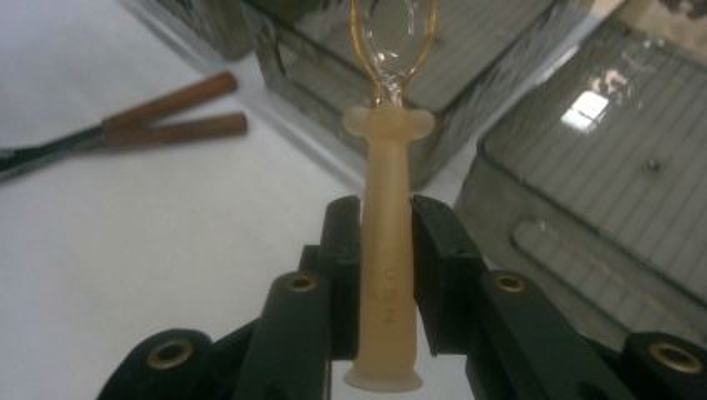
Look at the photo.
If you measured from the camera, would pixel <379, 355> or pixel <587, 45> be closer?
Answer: pixel <379, 355>
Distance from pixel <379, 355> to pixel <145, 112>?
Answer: ~257 millimeters
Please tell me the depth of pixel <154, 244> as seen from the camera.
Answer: ~222 millimeters
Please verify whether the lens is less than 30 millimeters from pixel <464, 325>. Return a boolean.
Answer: false
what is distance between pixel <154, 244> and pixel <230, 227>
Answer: ~47 millimeters
